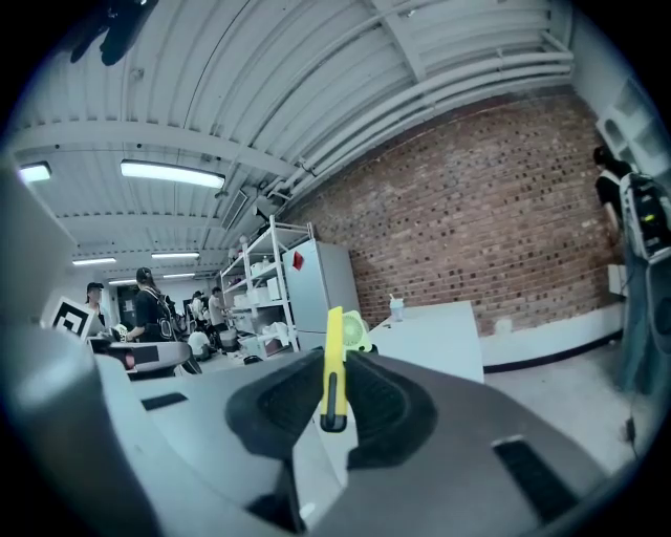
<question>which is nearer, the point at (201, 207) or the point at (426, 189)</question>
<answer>the point at (426, 189)</answer>
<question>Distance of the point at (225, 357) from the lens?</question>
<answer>roughly 9.2 feet</answer>
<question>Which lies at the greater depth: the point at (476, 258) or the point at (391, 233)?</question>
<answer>the point at (391, 233)</answer>
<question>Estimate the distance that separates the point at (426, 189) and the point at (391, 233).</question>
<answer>roughly 1.8 feet</answer>
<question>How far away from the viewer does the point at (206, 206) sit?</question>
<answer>roughly 7.5 feet</answer>
